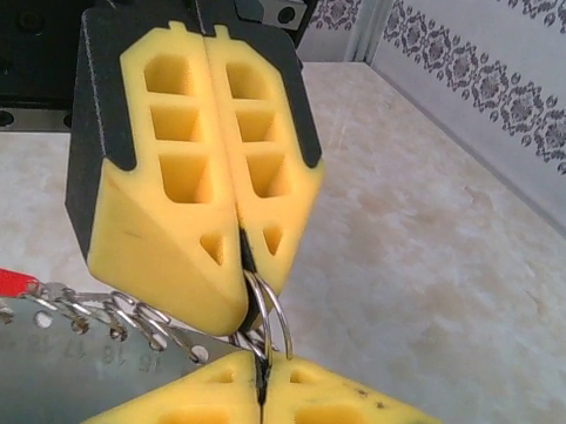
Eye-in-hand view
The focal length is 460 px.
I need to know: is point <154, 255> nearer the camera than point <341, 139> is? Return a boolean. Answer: True
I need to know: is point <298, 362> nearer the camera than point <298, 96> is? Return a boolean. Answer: True
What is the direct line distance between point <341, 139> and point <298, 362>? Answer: Around 0.533 m.
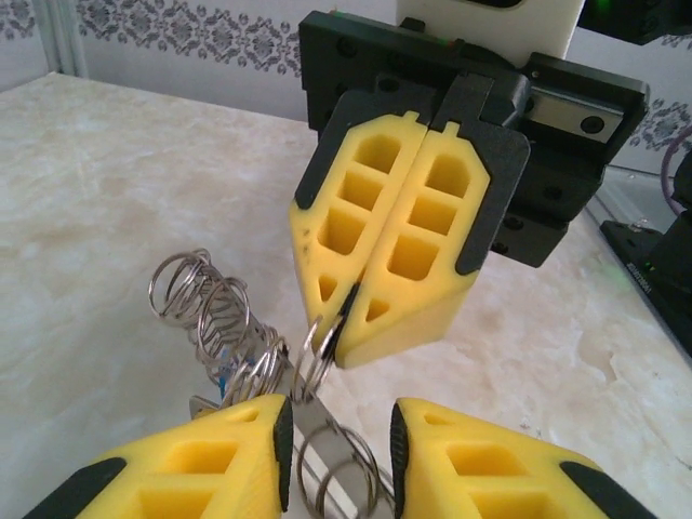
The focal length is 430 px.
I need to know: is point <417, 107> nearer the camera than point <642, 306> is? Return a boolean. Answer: True
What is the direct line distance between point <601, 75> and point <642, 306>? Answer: Around 0.326 m.
